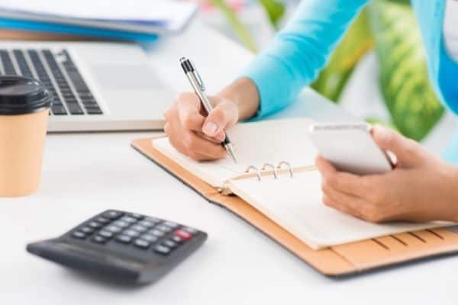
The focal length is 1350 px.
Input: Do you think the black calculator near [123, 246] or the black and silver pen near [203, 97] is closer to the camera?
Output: the black calculator
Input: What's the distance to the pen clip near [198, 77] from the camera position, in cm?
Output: ~133 centimetres
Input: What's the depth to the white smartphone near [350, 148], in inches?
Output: ~44 inches
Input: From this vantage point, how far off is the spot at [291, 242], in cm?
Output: ~112 centimetres
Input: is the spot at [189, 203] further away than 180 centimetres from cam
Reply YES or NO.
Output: NO
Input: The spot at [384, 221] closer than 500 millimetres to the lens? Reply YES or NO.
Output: NO
